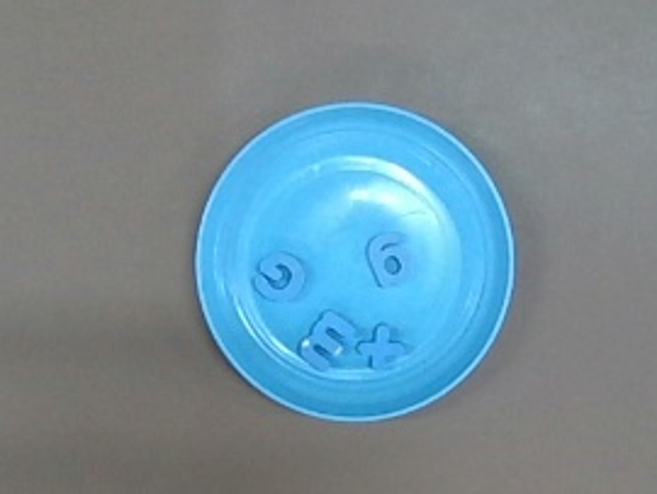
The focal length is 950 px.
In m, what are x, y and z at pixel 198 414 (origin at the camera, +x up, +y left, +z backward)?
(-0.113, 0.087, -0.622)

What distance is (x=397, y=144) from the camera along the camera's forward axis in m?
0.59

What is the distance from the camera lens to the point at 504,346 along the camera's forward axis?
609 mm

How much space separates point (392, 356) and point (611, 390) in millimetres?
145

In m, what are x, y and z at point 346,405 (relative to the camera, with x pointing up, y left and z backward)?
(-0.102, -0.012, -0.598)

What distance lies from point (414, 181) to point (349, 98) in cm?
6.6

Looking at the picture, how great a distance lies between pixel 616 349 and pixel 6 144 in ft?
1.36

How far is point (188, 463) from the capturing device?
62.4 cm

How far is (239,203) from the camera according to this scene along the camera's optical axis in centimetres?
59.6

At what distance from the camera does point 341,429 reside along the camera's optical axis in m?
0.62

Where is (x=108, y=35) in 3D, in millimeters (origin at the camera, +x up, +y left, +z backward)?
(131, 138, -611)

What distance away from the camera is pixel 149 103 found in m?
0.61

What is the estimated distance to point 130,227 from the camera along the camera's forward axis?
2.025 ft

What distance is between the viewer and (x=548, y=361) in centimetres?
60.8

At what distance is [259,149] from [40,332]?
0.629 ft

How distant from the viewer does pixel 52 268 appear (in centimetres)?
62.1

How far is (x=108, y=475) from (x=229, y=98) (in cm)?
26.3

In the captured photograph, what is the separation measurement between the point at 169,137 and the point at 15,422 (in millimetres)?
218
